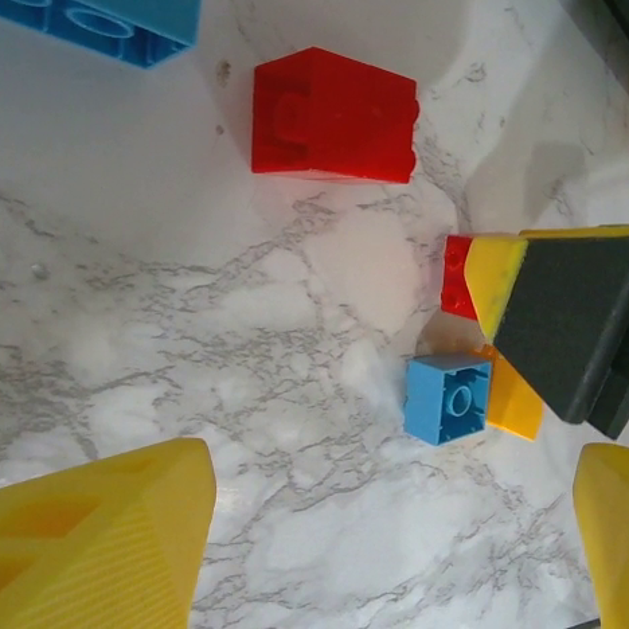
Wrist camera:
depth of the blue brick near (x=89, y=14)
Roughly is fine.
approx. 112 mm

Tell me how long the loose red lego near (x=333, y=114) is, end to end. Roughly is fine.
approx. 49 mm

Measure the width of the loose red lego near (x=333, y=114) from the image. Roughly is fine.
approx. 32 mm

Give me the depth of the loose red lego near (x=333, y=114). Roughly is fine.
approx. 142 mm

